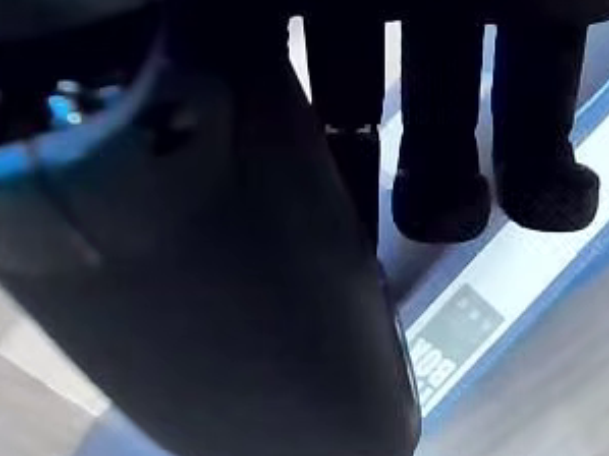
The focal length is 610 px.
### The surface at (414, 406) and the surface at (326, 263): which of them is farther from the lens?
surface at (414, 406)

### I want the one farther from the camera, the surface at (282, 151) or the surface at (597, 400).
surface at (597, 400)

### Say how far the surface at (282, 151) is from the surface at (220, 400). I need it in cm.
3.3

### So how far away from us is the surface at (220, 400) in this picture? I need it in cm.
7.8

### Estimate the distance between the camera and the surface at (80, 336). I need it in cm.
7.1

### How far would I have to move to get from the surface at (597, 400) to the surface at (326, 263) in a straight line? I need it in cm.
13.7

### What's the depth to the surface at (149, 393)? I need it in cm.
7.7

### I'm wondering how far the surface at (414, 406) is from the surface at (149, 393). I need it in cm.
4.4

